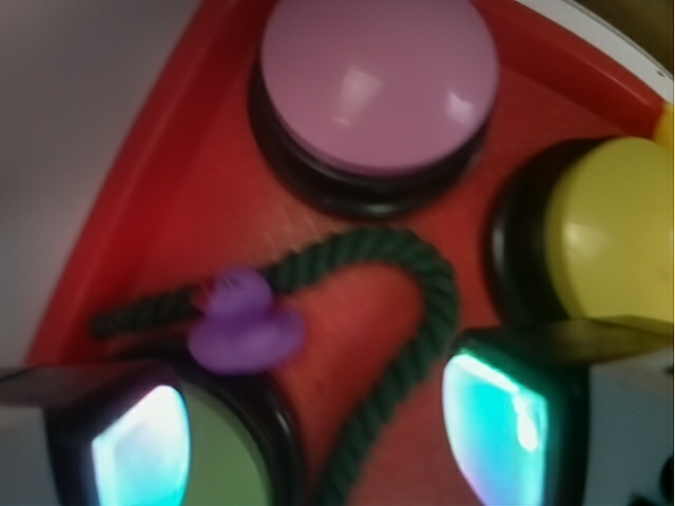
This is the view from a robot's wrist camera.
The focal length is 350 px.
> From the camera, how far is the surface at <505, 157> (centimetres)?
It's roughly 13.1 cm from the lens.
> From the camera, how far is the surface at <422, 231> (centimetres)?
The camera is 12.7 cm from the surface at <422, 231>.
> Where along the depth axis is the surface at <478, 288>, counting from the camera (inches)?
Around 4.9 in.
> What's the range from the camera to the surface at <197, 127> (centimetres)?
I'd say 13.1 cm.
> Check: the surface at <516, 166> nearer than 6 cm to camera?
No
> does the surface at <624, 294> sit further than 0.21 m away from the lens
No
